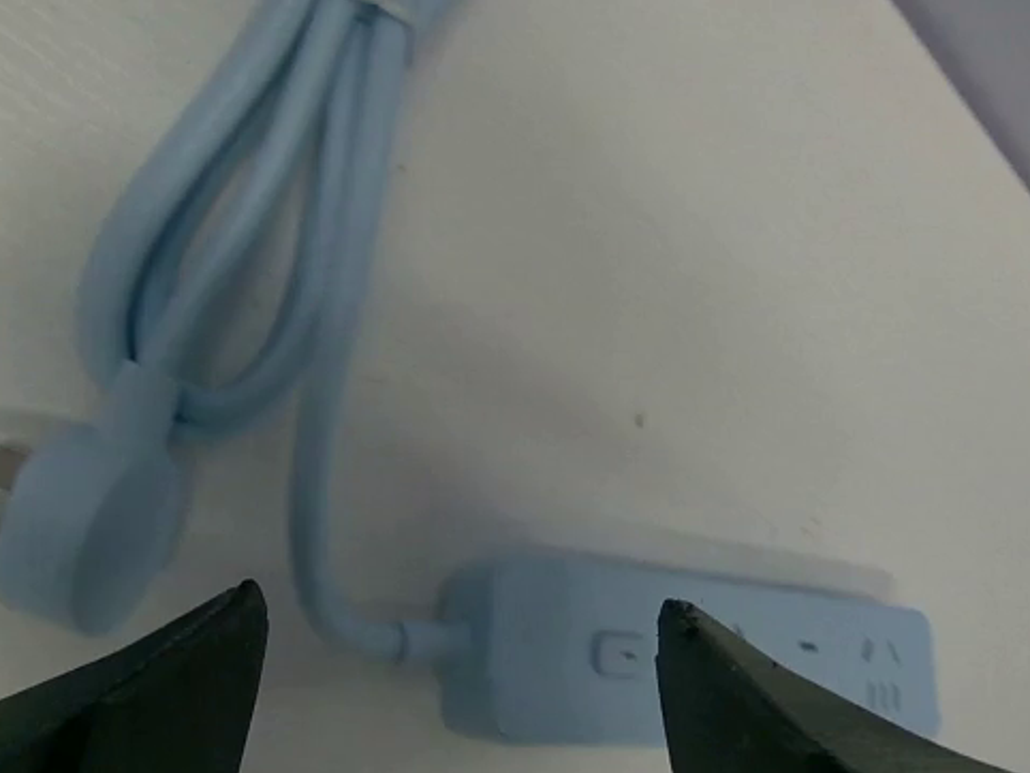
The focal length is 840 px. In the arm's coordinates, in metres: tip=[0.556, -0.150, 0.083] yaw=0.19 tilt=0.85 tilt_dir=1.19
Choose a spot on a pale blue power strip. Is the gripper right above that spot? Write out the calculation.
Pale blue power strip: pixel (556, 669)
Where the gripper would land: (353, 552)
Error right in the picture ≈ 0.034 m
Error up in the picture ≈ -0.023 m
Picture right, in the arm's axes = (cos(yaw), sin(yaw)) = (cos(0.19), sin(0.19)) = (0.982, 0.189)
Picture up, in the arm's axes = (-sin(yaw), cos(yaw)) = (-0.189, 0.982)
Move = error right × picture right + error up × picture up = 0.034 × (0.982, 0.189) + (-0.023) × (-0.189, 0.982) = (0.038, -0.016) m
Goal = tip + move = (0.556, -0.150) + (0.038, -0.016) = (0.594, -0.166) m
Distance to move = √(0.038² + (-0.016)²) = 0.041 m
Lined up (within 0.02 m)? 0.041 ≥ 0.02, so no
